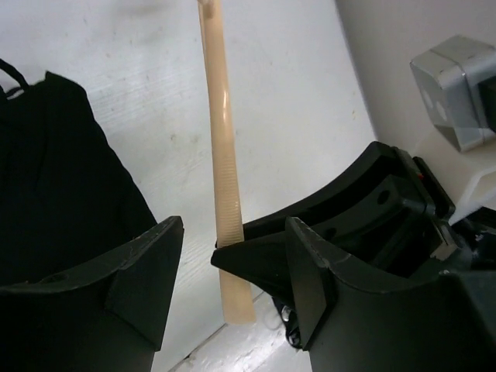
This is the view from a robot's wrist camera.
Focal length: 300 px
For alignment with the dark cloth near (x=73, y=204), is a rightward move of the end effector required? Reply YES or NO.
NO

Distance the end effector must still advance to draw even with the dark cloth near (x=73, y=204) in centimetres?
10.0

